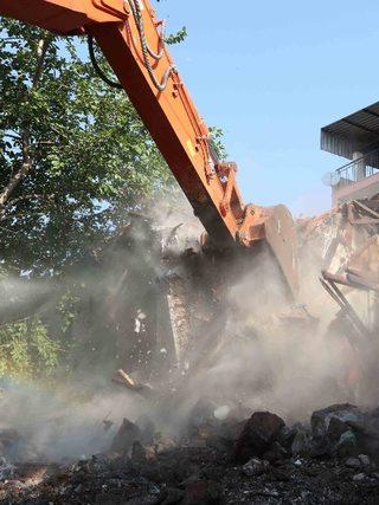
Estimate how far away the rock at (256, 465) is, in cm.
500.6
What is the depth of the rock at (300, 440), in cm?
558.2
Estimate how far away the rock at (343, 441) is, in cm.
534.0
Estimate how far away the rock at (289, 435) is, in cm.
552.7
